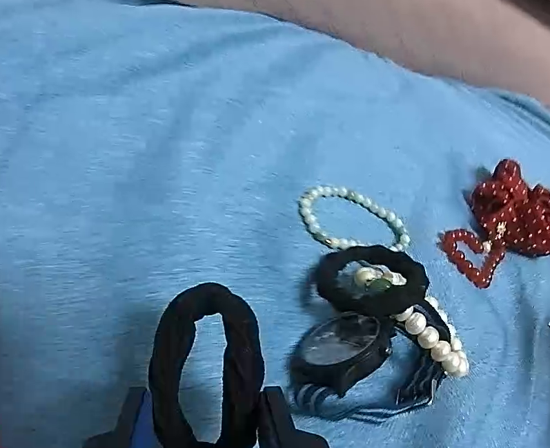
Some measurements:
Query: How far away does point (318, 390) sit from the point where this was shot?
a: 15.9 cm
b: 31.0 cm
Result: a
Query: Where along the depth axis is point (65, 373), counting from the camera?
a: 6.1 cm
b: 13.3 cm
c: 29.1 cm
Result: b
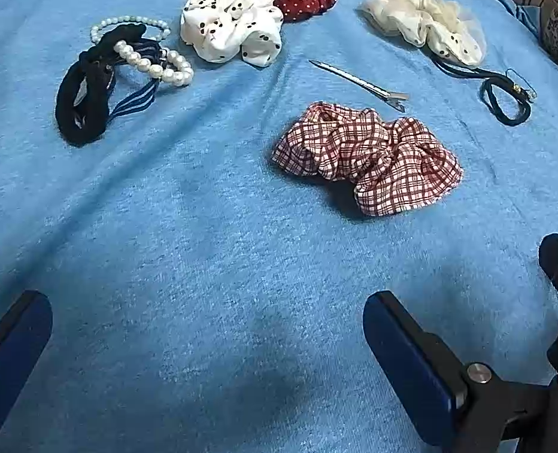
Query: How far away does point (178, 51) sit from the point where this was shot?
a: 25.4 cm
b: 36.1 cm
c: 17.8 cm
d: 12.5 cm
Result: a
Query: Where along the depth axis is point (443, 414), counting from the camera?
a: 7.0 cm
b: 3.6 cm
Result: a
